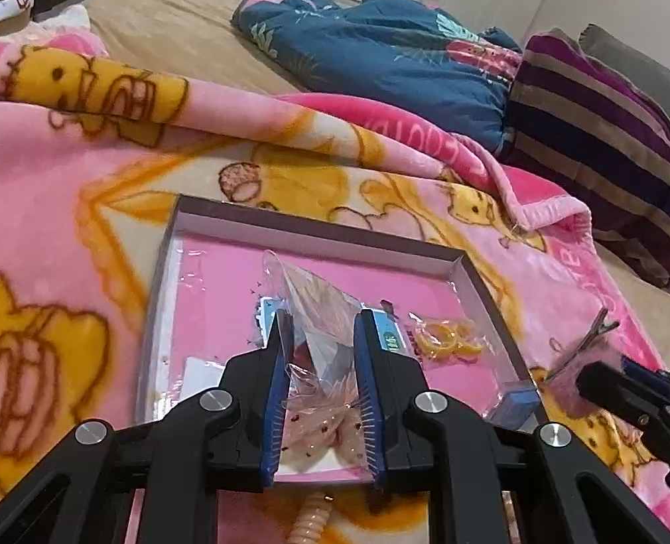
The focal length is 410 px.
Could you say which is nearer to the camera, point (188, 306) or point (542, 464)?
point (542, 464)

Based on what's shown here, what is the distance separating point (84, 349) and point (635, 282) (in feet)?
3.05

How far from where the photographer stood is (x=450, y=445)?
7.1 centimetres

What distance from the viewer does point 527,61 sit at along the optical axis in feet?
2.11

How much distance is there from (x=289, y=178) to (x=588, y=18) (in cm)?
279.8

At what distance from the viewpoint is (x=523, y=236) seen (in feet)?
1.97

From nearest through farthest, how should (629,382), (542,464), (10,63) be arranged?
1. (542,464)
2. (629,382)
3. (10,63)

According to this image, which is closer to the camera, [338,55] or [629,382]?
[629,382]

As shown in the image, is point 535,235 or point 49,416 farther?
point 535,235

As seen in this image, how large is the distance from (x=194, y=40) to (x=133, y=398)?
800 mm

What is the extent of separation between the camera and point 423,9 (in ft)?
2.25

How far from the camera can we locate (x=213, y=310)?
0.30 metres

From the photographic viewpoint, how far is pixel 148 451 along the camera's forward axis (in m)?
0.07

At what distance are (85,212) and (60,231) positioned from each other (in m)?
0.03

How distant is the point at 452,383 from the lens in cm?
33.9

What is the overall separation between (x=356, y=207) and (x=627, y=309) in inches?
19.80

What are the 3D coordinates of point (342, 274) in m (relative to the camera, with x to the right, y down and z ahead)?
(0.007, 0.003, 0.387)

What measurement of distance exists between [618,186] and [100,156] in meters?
0.85

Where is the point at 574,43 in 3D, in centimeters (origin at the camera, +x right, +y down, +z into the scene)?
(49.2, -44.3, 62.5)

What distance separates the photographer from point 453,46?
2.190 ft

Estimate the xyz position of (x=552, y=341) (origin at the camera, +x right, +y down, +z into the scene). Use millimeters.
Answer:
(262, 90, 439)

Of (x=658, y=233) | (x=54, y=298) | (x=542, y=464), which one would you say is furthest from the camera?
(x=658, y=233)

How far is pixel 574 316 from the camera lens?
48.6 centimetres
